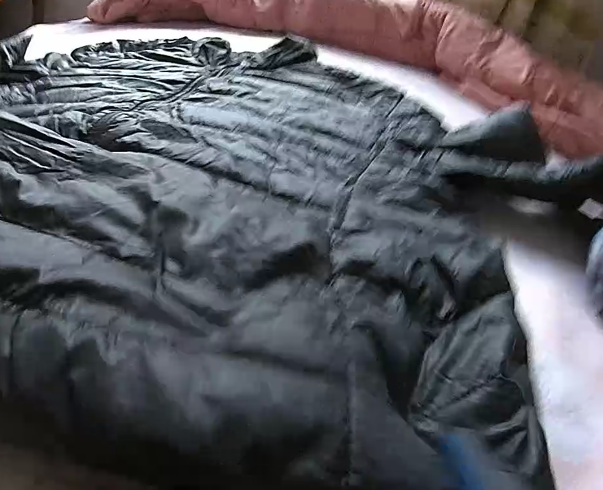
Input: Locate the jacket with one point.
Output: x=183, y=251
